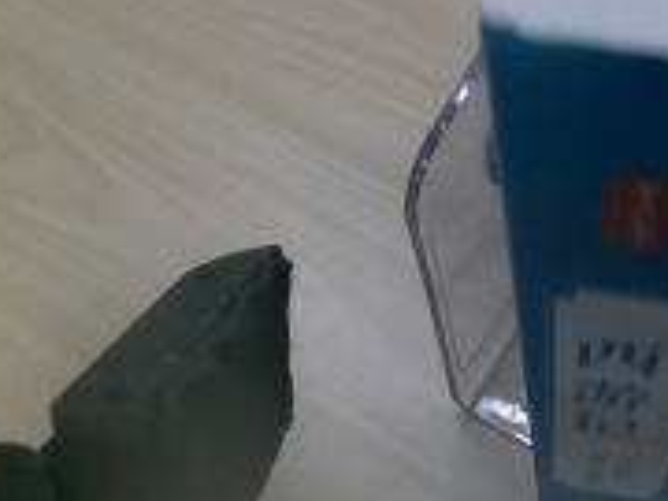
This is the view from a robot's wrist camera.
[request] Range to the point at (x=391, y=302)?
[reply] Maybe 31.6 cm.
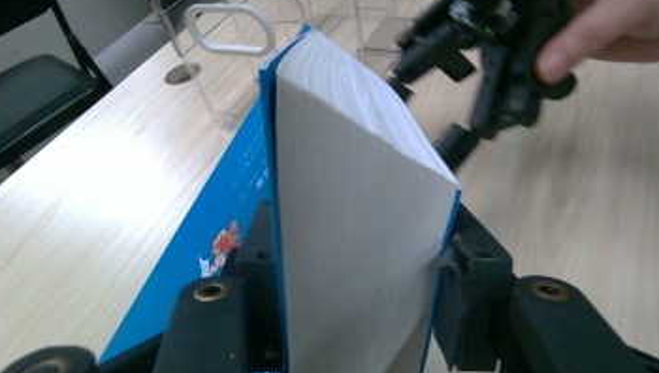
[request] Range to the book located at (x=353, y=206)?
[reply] Maybe 7.0 cm.
